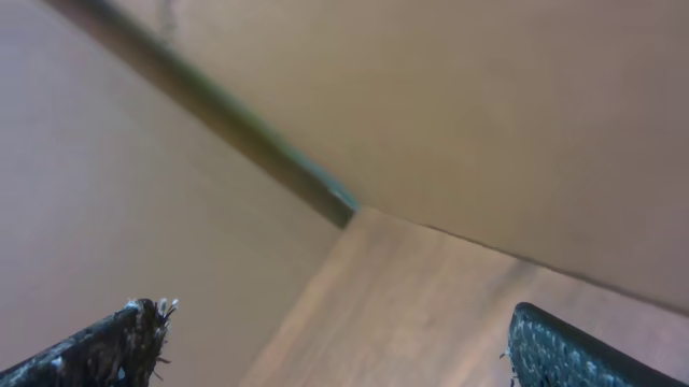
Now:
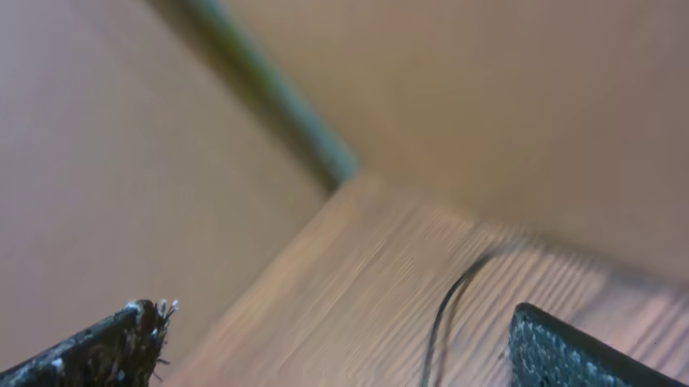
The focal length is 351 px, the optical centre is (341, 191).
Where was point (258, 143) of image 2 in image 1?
[284, 196]
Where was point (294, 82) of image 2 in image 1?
[305, 149]
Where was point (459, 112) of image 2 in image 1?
[402, 173]
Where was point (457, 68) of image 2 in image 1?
[390, 152]
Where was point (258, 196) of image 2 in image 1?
[289, 235]
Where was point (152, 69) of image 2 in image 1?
[207, 157]
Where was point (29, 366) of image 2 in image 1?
on the gripper
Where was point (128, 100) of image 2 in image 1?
[194, 180]
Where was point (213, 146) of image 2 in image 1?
[252, 203]
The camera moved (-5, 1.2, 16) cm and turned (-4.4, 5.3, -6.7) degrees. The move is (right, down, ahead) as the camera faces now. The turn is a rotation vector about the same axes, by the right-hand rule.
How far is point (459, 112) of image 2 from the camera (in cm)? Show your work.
Match in image 1: (402, 173)
Lens distortion: small
With the camera's turn undone = (402, 173) rotated by (4.4, -5.3, 6.7) degrees = (373, 152)
Shift in x = 373 - 459 = -86 px
Pixels from centre = 373 - 341 = 32 px
Depth = (focal length * move right - pixels from centre * move ahead) / shift = (351 * (-5) - 32 * 16) / (-86) = (-1755 - 512) / (-86) = -2267 / (-86) = 26.4 cm
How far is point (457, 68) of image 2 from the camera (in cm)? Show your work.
Match in image 1: (390, 152)
Lens distortion: small
With the camera's turn undone = (390, 152) rotated by (4.4, -5.3, 6.7) degrees = (363, 129)
Shift in x = 363 - 457 = -94 px
Pixels from centre = 363 - 341 = 22 px
Depth = (focal length * move right - pixels from centre * move ahead) / shift = (351 * (-5) - 22 * 16) / (-94) = (-1755 - 352) / (-94) = -2107 / (-94) = 22.4 cm
